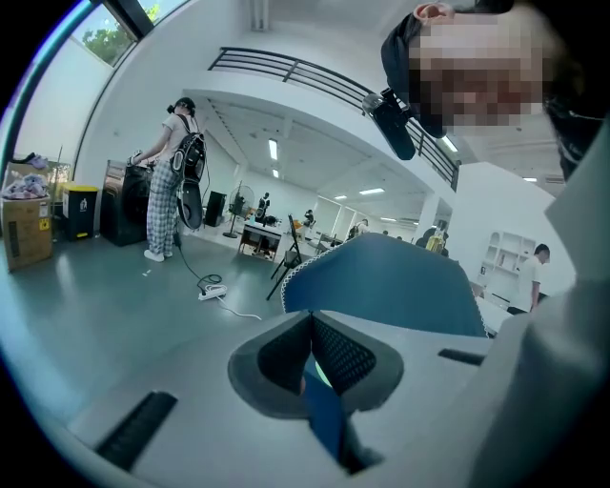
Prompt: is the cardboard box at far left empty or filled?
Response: filled to the top

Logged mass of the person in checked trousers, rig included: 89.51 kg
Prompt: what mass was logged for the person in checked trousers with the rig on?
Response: 89.51 kg

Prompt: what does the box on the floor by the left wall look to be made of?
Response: It looks like brown cardboard.

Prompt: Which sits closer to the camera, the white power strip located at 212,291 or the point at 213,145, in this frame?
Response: Pretty sure it's the white power strip located at 212,291.

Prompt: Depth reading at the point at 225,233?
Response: 3.55 m or so.

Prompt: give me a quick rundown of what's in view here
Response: It's a fisheye view of a bright, white-walled workspace with a black-railed balcony above. A person in checked trousers wearing a backpack-like rig stands at a black machine on the left, and there are desks and other people further back. Dark gripper jaws are in the foreground, and a person with a blurred face leans in at the upper right.

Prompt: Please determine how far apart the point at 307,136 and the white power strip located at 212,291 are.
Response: Estimated: 3.27 m.

